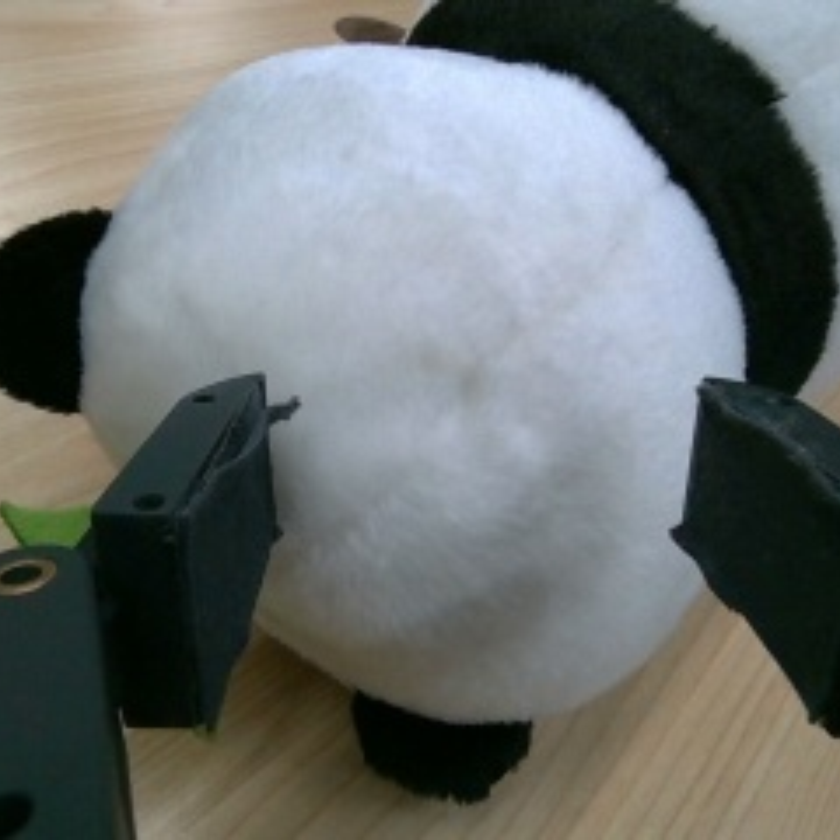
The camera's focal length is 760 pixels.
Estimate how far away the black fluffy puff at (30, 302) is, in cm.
14.1
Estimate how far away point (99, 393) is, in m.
0.14
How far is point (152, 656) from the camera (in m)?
0.07
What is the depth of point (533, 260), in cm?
12.1
